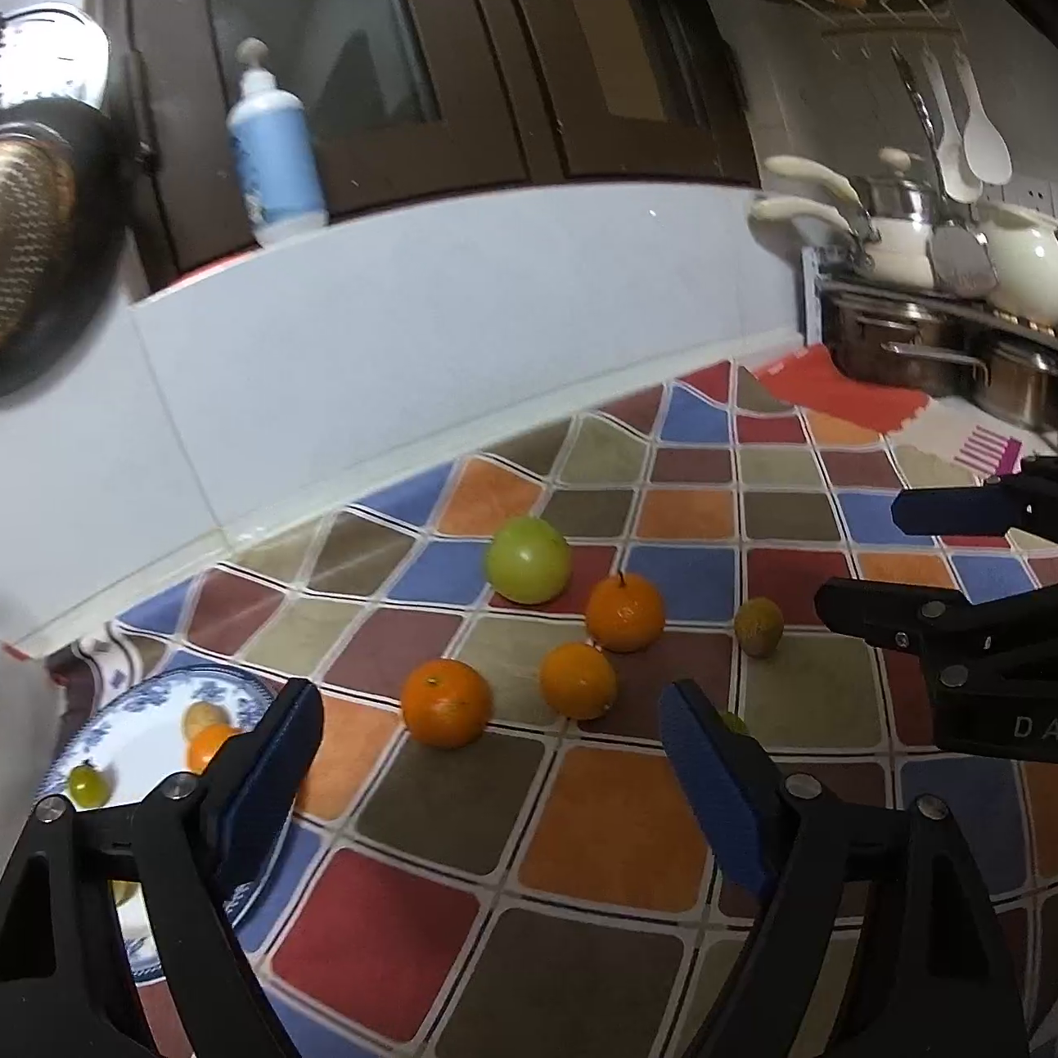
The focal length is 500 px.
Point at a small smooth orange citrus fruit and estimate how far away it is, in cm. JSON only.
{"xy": [625, 609], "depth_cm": 23.3}
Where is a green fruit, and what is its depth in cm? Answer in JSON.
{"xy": [529, 557], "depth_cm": 27.4}
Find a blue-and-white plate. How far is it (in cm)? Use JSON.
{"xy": [134, 742], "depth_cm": 25.0}
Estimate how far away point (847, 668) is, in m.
0.196
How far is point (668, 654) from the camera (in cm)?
23.9
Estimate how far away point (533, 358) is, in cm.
41.5
